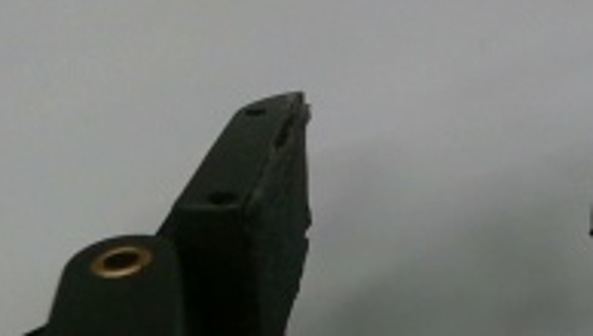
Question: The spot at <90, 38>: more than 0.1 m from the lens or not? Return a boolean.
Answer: true

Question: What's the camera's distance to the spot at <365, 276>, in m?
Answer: approximately 0.131 m

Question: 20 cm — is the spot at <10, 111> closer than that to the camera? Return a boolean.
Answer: true

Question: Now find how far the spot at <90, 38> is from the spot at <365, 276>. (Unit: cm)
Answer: approximately 10.0 cm

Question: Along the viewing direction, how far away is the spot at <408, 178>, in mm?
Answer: approximately 139 mm

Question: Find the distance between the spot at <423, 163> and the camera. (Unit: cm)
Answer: approximately 14.0 cm

